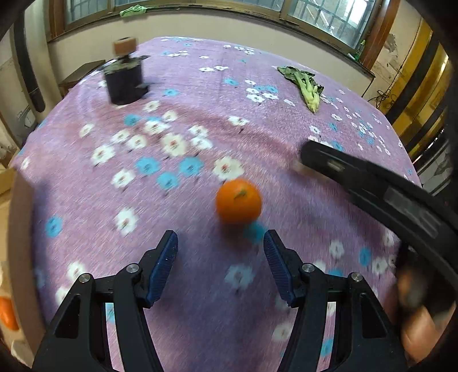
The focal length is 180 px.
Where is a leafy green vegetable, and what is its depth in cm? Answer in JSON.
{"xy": [305, 84], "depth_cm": 28.4}
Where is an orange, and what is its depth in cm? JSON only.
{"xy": [238, 201], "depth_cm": 12.3}
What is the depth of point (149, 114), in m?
0.188
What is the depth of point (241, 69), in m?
0.302
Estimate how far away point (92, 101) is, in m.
0.188
